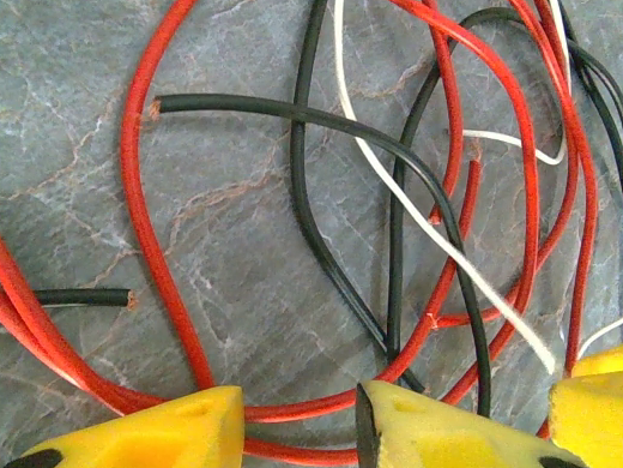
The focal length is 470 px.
Q1. What's the length of the vector from the spot at pixel (84, 252) to the spot at pixel (609, 42), in cm? A rough figure will do. Just the number.
A1. 21

Q2. Could you estimate how far the spot at pixel (95, 397) is from the camera, in cm? A rough figure will do. Just the number.
A2. 8

Q3. How far back from the lens is the spot at pixel (609, 42), in cm? A rough figure will do. Just the number.
A3. 19

Q4. Find the real distance, not the image one, between the spot at pixel (95, 397) and the spot at pixel (617, 58). Report lengths in cm. A rough figure will do. Just the number.
A4. 22

Q5. For this photo, is the spot at pixel (35, 393) or the spot at pixel (538, 264) closer to the camera?
A5. spot at pixel (35, 393)

Q6. Which of these two is further from the camera: the spot at pixel (617, 58), the spot at pixel (86, 322)?
A6. spot at pixel (617, 58)

Q7. From where this photo was taken, how far away is the spot at pixel (84, 252), in cm? A rough figure will do. Just the number.
A7. 8

